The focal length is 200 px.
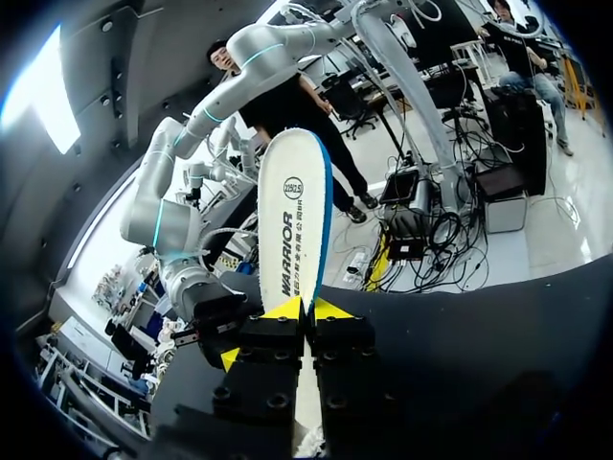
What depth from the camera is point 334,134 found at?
4.397 feet

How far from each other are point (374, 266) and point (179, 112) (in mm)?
5191

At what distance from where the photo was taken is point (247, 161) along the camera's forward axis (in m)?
1.71

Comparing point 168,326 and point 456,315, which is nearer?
point 456,315

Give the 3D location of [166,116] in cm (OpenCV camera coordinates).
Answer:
(-336.1, -257.6, 338.7)

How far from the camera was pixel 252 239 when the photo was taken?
212.6cm

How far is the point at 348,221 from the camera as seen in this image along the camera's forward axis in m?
1.75

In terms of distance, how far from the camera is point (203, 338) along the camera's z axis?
0.584 feet

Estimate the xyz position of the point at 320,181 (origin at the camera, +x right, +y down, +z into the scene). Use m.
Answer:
(0.006, -0.023, 0.103)

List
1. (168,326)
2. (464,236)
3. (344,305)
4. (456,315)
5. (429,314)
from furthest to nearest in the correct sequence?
(168,326) > (464,236) > (344,305) > (429,314) > (456,315)

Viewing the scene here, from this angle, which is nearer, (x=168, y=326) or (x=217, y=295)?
(x=217, y=295)

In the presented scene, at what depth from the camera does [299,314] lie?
9.3cm

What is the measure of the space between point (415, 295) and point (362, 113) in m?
3.60

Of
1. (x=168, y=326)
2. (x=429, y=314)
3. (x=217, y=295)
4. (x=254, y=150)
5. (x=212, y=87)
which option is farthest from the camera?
(x=212, y=87)

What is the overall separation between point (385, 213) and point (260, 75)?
0.89m

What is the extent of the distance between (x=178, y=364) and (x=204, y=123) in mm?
708

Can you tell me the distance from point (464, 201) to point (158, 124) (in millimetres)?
5455

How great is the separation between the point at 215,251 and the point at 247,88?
1019 millimetres

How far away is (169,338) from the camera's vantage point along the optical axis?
0.94m

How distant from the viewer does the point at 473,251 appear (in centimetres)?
72.7

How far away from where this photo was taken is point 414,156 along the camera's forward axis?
36.52 inches

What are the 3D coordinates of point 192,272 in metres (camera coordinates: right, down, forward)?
(-0.183, 0.074, 0.275)
